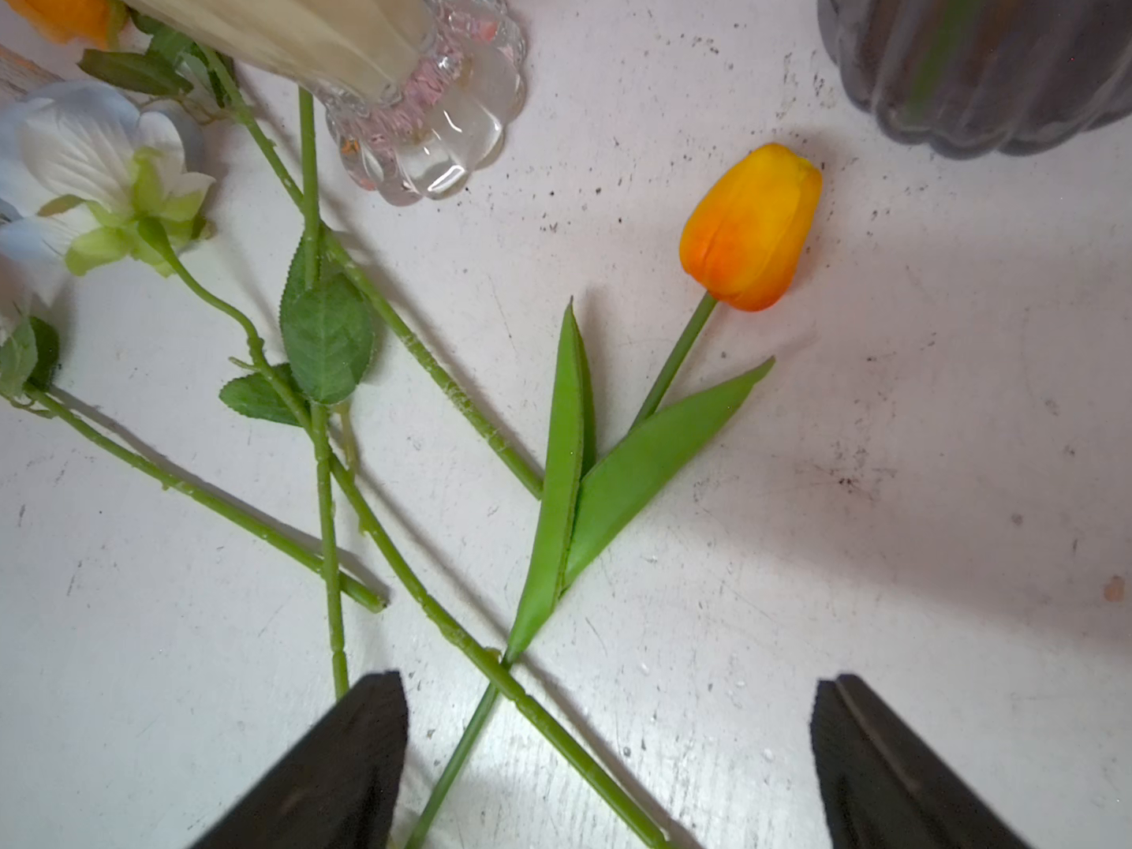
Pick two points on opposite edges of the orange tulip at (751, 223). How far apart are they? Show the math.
Real size: about 3.2 cm
Edge pixels: (706, 195), (800, 253)
Size in pixels = sqrt((800 - 706)^2 + (253 - 195)^2) = 110 px
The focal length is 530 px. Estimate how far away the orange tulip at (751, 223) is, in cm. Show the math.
Depth = focal length * real size / size in pixels = 530 * 3.2 / 110 = 15.4 cm
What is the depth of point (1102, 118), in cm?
14.5
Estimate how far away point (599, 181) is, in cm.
20.2
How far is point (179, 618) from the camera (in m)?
0.243
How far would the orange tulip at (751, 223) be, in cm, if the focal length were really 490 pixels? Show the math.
Depth = focal length * real size / size in pixels = 490 * 3.2 / 110 = 14.3 cm
